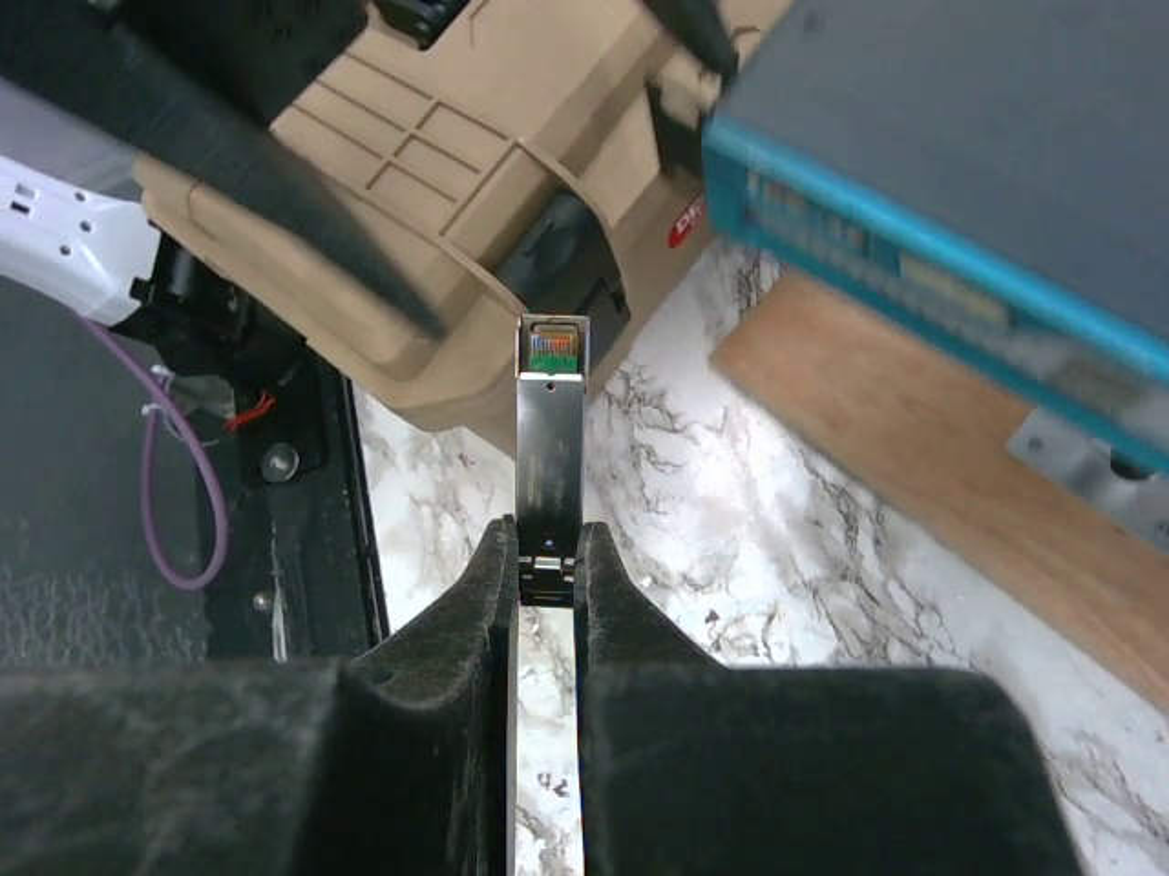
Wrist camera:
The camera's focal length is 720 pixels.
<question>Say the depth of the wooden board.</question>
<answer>0.435 metres.</answer>
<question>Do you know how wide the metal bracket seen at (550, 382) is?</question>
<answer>0.012 metres.</answer>
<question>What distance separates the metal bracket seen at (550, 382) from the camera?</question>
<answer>0.135 metres.</answer>
